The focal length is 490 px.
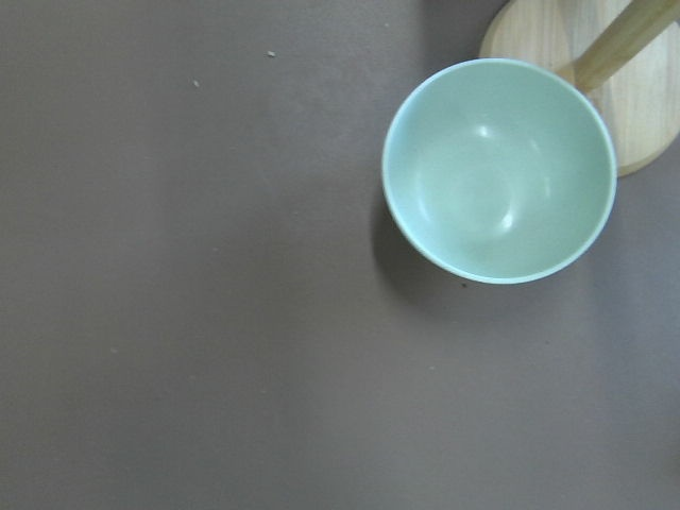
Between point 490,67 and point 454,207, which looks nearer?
point 490,67

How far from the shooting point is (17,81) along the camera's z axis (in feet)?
1.129

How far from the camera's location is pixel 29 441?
1.025ft

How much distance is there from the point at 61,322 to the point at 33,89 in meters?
0.165

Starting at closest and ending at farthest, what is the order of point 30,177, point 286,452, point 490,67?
point 490,67
point 286,452
point 30,177

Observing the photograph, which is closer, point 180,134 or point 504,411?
point 504,411

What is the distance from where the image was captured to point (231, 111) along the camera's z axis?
342 mm

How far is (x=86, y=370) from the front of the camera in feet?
1.045

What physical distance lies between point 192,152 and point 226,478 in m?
0.216

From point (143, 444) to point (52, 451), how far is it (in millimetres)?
58

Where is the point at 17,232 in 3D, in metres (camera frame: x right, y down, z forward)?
(-0.218, -0.014, 0.330)

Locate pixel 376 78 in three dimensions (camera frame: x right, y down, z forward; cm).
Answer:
(2.5, -12.3, 34.6)

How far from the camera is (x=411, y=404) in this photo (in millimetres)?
317

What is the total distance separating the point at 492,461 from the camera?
12.29 inches

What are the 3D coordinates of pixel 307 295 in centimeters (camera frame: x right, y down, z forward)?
(-2.2, 2.8, 32.5)

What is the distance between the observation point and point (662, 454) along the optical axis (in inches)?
12.33

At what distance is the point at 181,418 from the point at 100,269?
112 millimetres

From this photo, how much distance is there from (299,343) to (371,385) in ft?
0.177

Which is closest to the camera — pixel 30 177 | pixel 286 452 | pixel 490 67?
pixel 490 67

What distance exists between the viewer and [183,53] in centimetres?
34.8

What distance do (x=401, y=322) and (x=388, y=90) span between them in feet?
0.529

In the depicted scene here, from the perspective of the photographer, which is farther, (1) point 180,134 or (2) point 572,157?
(1) point 180,134

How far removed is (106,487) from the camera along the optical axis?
30.9 centimetres
